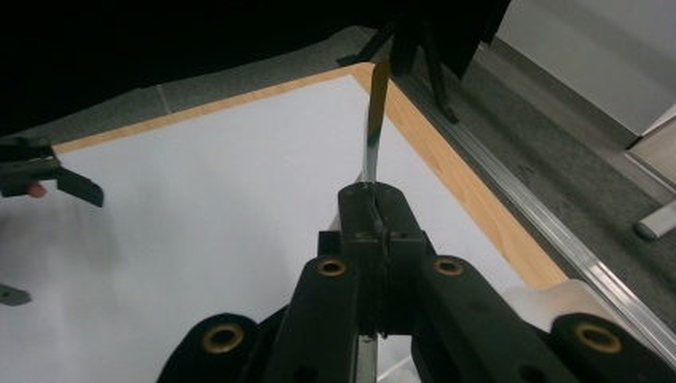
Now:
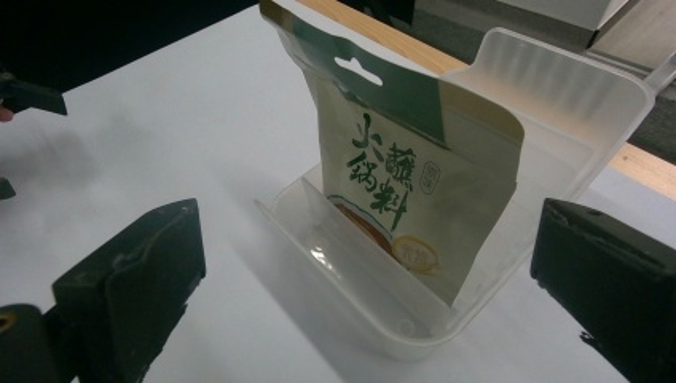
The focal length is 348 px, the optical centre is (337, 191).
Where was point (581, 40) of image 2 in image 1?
[622, 140]
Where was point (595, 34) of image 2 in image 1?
[638, 139]
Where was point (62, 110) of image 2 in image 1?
[101, 204]
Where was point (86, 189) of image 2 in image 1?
[104, 280]
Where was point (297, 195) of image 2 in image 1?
out of view
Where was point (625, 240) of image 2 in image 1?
on the gripper
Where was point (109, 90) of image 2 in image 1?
[150, 147]
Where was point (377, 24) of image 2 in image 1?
[440, 140]
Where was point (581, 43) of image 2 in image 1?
[621, 143]
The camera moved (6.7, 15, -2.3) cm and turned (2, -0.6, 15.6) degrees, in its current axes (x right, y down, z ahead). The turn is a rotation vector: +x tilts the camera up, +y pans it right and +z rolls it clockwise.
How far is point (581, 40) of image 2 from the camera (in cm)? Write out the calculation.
Same point in image 1: (622, 140)
Lens distortion: small
With the camera's turn undone = (622, 140) rotated by (-2, 0.6, -15.6) degrees = (603, 77)
Shift in y = 77 - 40 = 37 px
Pixels from centre = 77 - 191 = -114 px
Depth = (focal length * move down - pixels from centre * move ahead) / shift = (348 * 15 - (-114) * (-2.3)) / 37 = (5220 - 262.2) / 37 = 4957.8 / 37 = 134.0 cm
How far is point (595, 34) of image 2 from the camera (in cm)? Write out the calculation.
Same point in image 1: (638, 139)
Lens distortion: small
With the camera's turn undone = (638, 139) rotated by (-2, 0.6, -15.6) degrees = (618, 71)
Shift in y = 71 - 34 = 37 px
Pixels from centre = 71 - 191 = -120 px
Depth = (focal length * move down - pixels from centre * move ahead) / shift = (348 * 15 - (-120) * (-2.3)) / 37 = (5220 - 276) / 37 = 4944 / 37 = 133.6 cm
